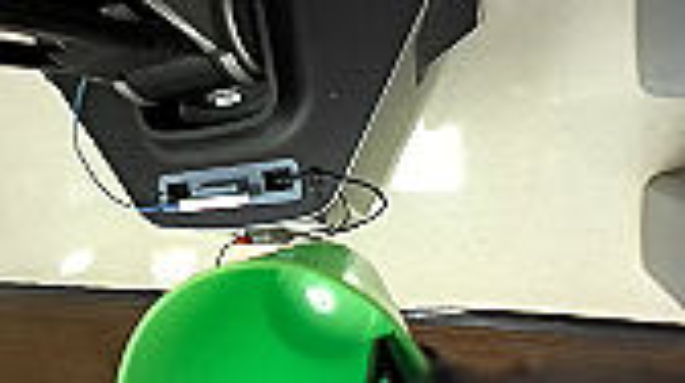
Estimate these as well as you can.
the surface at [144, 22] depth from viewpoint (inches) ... 13.1
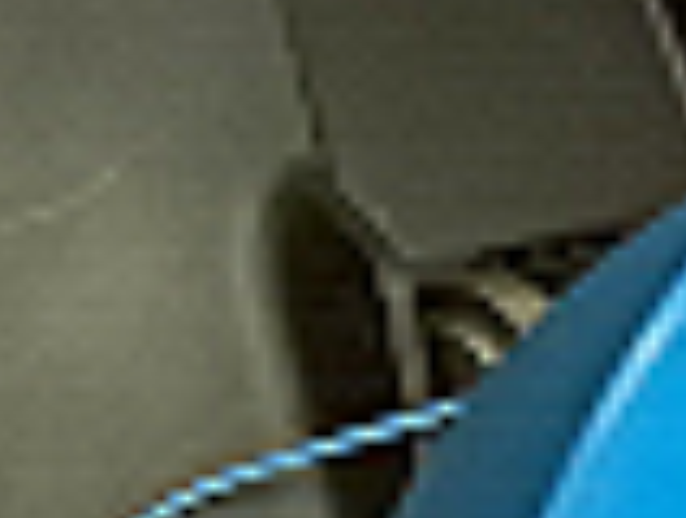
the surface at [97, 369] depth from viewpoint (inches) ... 15.9
